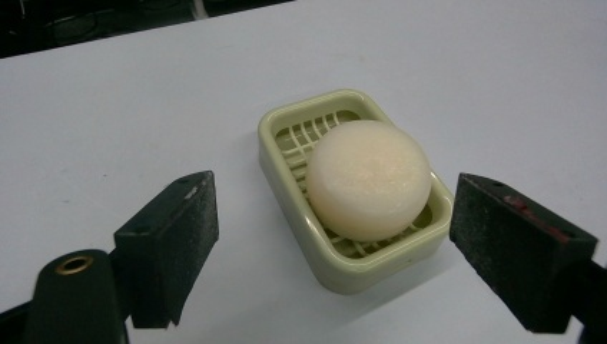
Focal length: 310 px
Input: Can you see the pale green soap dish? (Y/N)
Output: Y
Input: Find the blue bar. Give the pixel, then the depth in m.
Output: Not in frame
